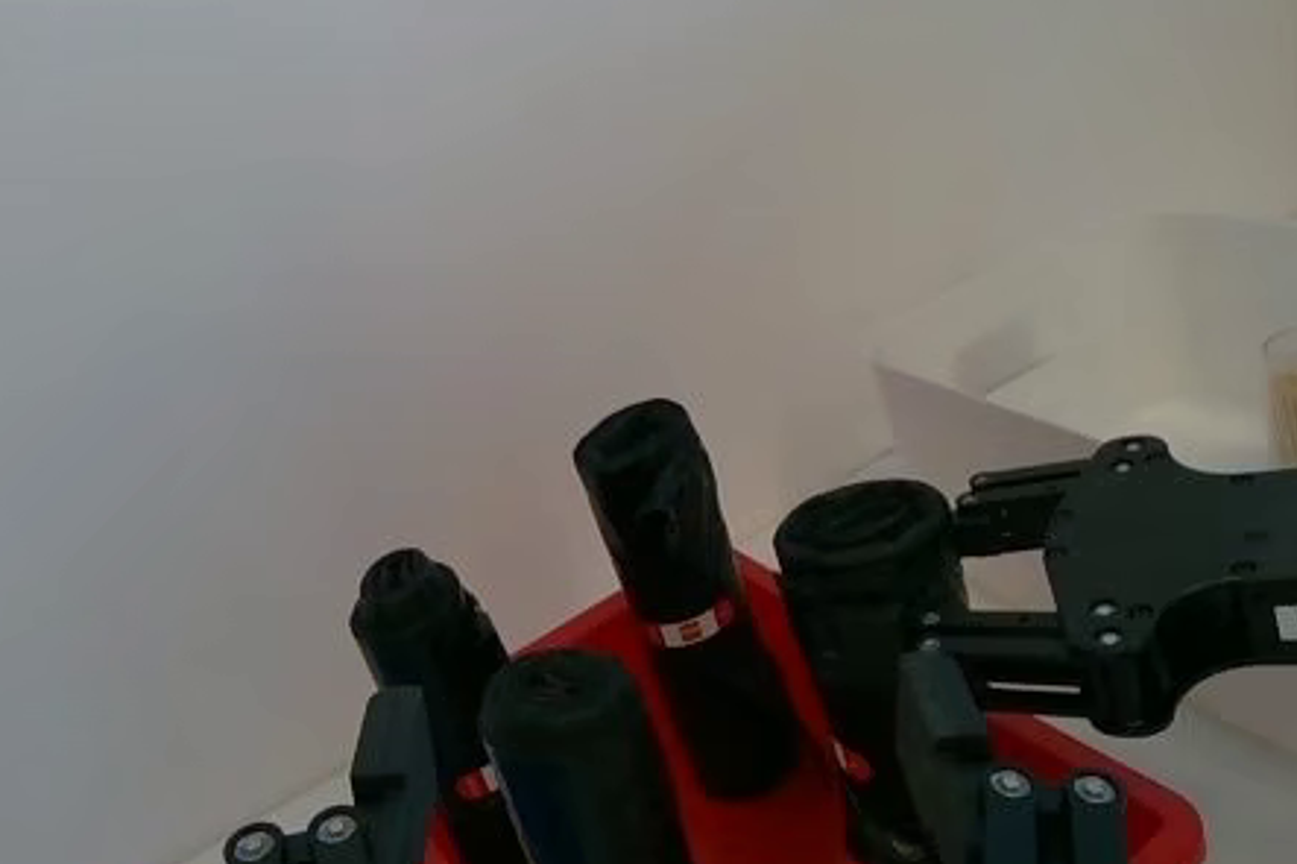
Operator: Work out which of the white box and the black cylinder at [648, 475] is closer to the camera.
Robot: the black cylinder
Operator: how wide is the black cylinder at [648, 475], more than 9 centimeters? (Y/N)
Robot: N
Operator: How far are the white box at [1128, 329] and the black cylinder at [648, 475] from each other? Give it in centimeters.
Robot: 33.9 centimeters
